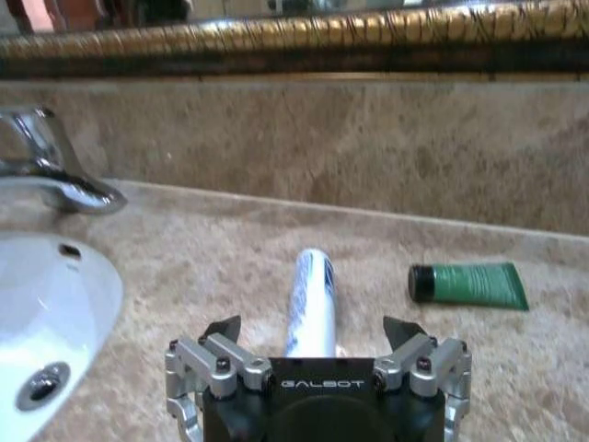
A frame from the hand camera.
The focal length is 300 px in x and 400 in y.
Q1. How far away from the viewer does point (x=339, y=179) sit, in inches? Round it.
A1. about 15 in

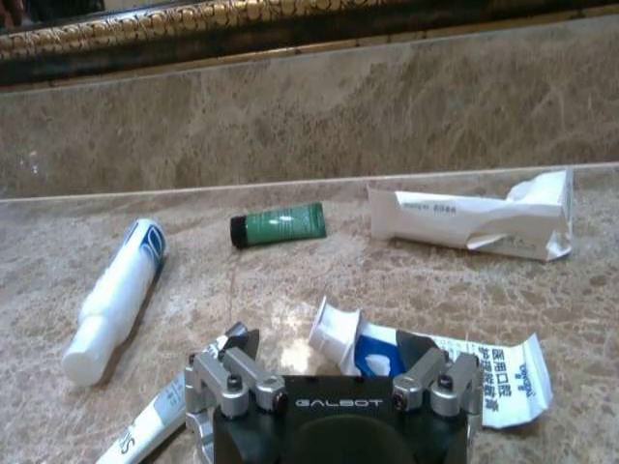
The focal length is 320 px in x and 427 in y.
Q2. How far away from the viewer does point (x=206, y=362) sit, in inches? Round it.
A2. about 6 in

